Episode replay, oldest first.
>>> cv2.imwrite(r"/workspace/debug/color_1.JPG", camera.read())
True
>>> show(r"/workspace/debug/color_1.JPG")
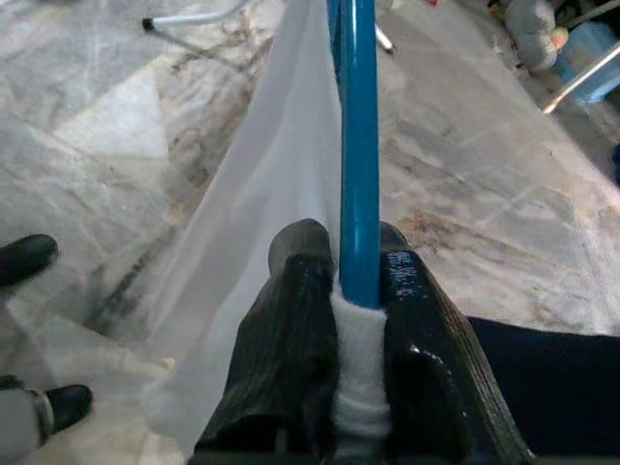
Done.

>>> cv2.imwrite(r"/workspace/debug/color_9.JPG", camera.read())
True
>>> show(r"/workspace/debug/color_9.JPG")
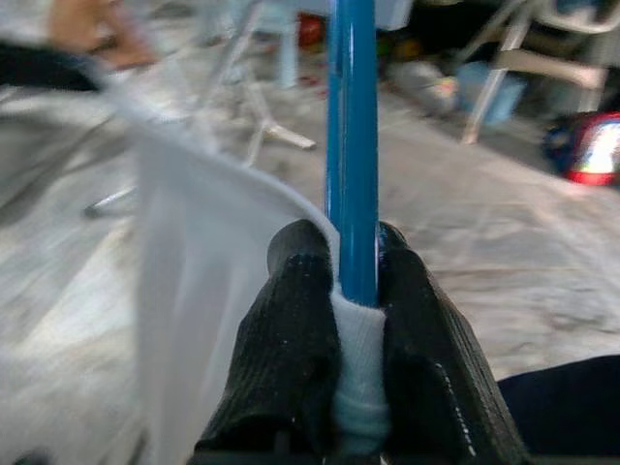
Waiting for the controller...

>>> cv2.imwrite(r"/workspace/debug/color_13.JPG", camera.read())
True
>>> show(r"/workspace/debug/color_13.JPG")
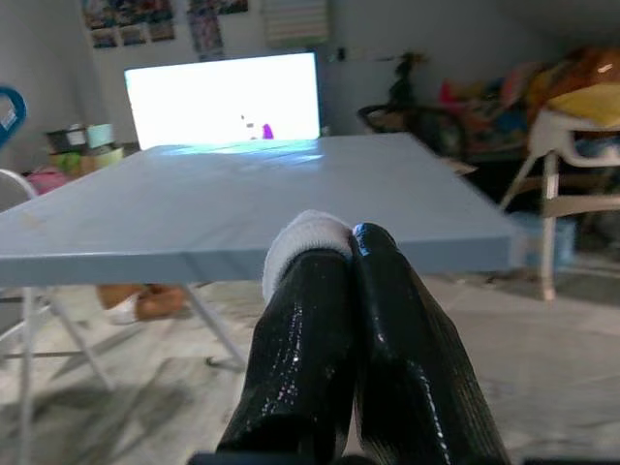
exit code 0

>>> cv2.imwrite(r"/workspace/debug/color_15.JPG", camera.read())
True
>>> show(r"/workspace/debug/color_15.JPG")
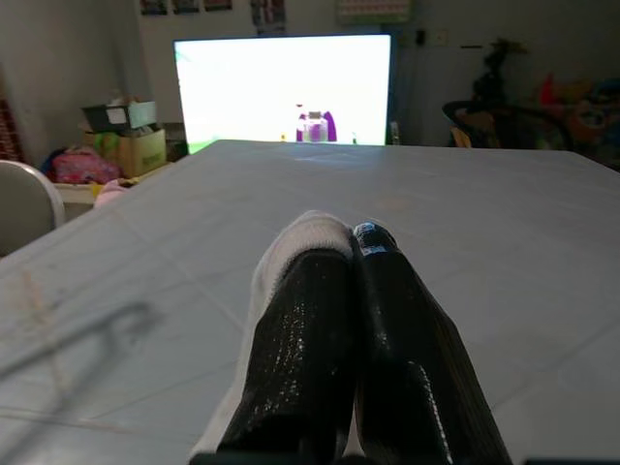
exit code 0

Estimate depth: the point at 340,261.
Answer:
77 mm.
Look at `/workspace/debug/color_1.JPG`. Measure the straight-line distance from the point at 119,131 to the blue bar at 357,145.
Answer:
971 mm.
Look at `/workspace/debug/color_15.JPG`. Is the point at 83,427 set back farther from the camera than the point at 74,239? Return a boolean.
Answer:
False
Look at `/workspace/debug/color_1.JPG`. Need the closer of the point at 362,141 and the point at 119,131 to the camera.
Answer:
The point at 362,141.
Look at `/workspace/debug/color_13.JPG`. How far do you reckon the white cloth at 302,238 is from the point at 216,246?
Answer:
399 mm.
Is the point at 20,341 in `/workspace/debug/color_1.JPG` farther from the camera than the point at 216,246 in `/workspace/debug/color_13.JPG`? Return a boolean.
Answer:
True
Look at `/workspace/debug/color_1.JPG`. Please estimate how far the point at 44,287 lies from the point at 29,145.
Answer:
314 mm.
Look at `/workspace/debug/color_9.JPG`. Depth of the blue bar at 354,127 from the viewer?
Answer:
74 mm.
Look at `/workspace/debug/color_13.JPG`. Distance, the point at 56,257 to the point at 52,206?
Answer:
321 mm.
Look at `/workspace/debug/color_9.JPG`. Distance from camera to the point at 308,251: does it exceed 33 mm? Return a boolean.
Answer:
True
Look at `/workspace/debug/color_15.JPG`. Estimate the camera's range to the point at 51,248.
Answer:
419 mm.
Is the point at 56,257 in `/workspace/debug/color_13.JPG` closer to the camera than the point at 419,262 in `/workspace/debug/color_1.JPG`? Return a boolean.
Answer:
False
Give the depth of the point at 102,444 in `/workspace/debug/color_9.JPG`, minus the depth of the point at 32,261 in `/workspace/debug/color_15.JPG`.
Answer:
389 mm.
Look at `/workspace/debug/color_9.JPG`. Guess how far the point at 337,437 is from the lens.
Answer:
61 mm.
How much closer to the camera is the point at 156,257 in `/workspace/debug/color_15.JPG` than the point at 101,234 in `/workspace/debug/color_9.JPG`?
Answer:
703 mm.
